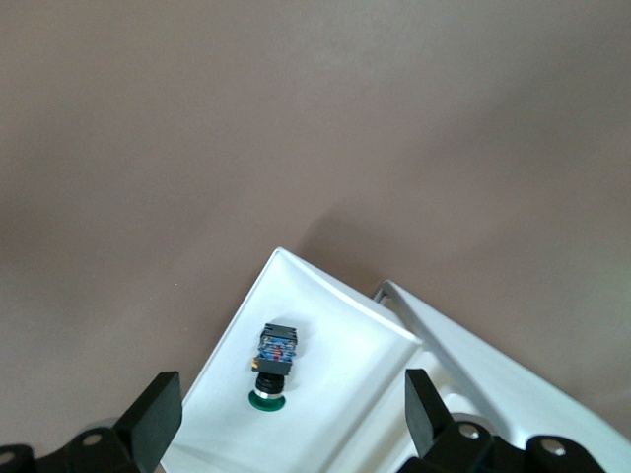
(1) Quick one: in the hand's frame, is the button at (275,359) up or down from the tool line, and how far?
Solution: down by 7.9 centimeters
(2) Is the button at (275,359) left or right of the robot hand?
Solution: left
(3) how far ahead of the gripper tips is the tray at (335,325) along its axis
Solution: 22.3 centimeters
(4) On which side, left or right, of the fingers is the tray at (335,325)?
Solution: right
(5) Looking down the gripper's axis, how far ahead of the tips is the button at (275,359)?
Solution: 19.4 centimeters
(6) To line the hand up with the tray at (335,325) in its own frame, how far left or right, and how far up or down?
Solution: right by 3.1 centimeters, then down by 5.6 centimeters
